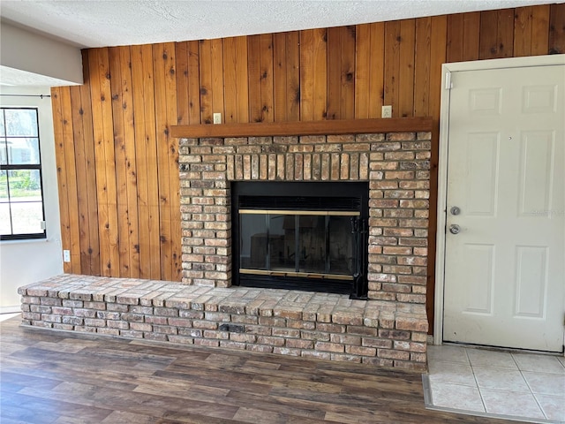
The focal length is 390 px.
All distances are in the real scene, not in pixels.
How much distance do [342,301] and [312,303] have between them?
24cm

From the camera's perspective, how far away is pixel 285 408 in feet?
7.11

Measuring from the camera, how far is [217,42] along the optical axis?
3223 mm

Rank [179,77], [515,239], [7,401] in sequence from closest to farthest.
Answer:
[7,401] < [515,239] < [179,77]

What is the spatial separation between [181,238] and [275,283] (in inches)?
36.9

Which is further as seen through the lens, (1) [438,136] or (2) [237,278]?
(2) [237,278]

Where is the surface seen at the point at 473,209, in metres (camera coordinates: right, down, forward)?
(1.39, -0.02, 2.85)

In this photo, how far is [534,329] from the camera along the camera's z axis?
2.80 m

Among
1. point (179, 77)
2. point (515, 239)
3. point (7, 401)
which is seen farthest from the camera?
point (179, 77)

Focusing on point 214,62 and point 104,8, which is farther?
point 214,62

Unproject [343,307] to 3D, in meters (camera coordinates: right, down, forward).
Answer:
(0.44, 0.69, 2.82)

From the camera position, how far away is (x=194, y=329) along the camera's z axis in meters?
2.99

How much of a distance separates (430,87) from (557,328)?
1.94m

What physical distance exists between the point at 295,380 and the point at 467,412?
38.8 inches

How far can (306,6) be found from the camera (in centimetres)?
257

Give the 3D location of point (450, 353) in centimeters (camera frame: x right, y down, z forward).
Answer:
(121, 102, 281)

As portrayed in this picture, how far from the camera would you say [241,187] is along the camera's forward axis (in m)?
3.31

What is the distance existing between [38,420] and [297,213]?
6.93 feet

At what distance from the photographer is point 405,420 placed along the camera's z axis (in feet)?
6.73

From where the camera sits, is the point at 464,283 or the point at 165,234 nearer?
the point at 464,283

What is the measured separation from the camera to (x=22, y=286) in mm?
3551

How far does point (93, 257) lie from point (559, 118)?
402cm

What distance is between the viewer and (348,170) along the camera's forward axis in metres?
2.94
